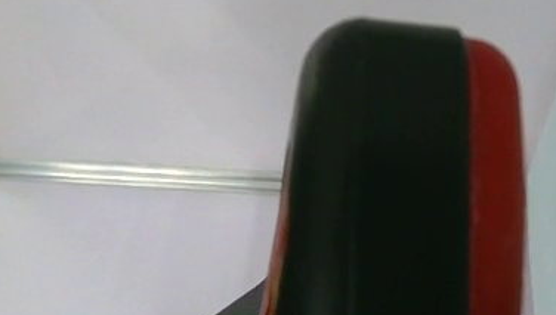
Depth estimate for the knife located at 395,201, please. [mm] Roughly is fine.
63 mm
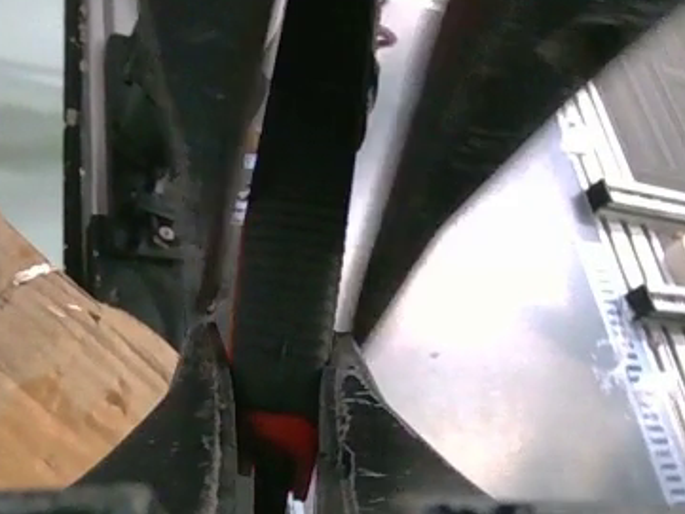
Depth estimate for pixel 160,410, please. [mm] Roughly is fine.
102 mm
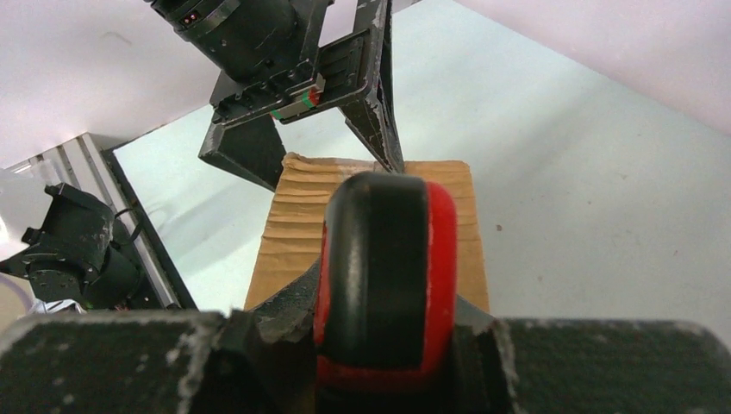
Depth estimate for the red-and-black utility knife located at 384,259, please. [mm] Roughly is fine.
65 mm
